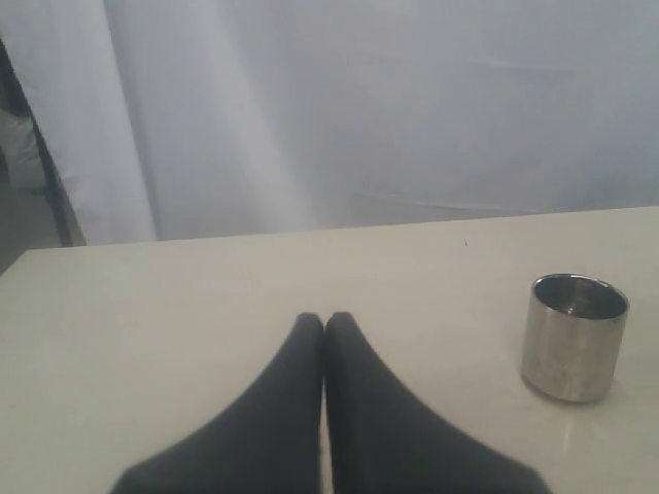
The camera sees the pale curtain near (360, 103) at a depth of 84.4 cm.
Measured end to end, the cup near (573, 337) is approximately 10.8 cm.
